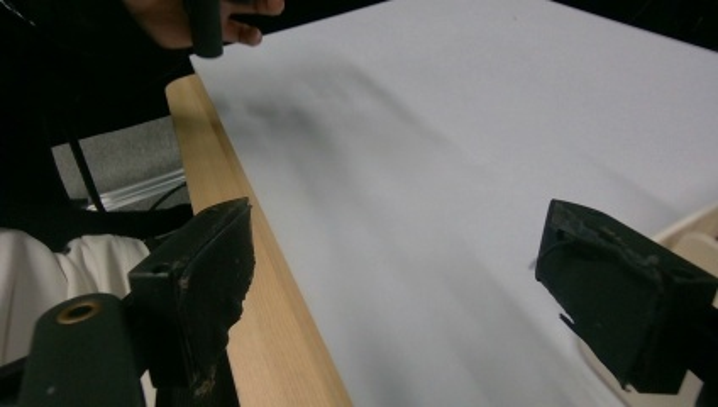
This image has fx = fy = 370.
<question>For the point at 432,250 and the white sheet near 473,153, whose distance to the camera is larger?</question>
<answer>The white sheet near 473,153 is the farther one.</answer>
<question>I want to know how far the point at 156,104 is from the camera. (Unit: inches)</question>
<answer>The point at 156,104 sits about 51.5 inches away.</answer>
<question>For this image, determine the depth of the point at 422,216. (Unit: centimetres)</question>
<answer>I'd say 27.5 centimetres.</answer>
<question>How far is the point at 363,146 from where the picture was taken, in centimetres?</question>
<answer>Its depth is about 34.0 centimetres.</answer>
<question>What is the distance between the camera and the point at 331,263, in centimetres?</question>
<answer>25.3 centimetres, roughly.</answer>
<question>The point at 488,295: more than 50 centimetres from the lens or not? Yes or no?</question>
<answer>No</answer>
